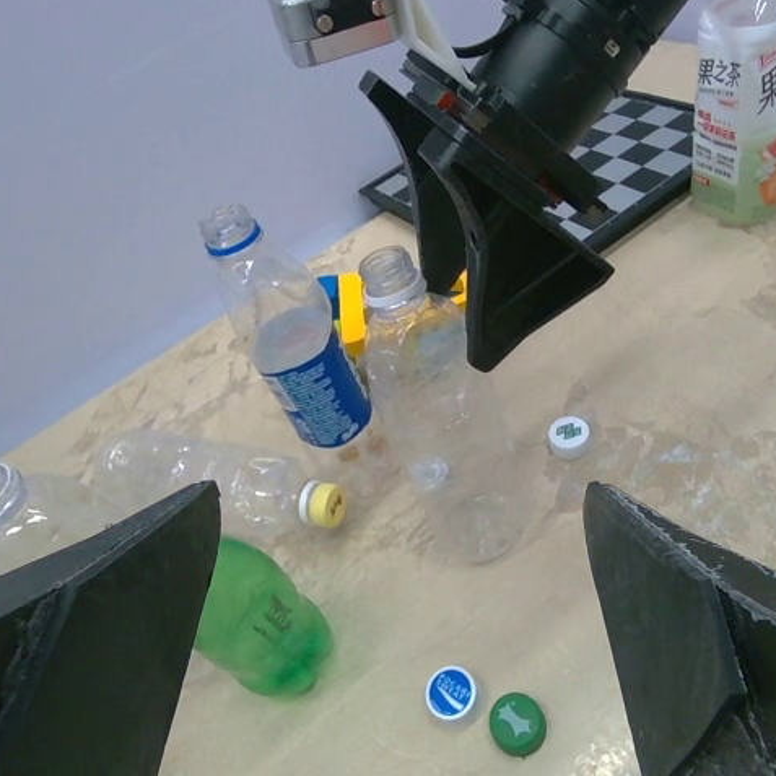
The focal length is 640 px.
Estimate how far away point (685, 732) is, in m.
0.090
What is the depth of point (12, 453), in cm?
62.6
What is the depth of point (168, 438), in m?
0.496
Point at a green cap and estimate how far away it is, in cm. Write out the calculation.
Pixel: (516, 719)
Edges: (497, 745), (538, 704)
Size in the image = √((538 - 497)² + (745 - 704)²) = 58 px
Actual size ≈ 2.9 cm
Distance from the camera = focal length × actual size / size in the image = 640 × 2.9 / 58 = 32.0 cm
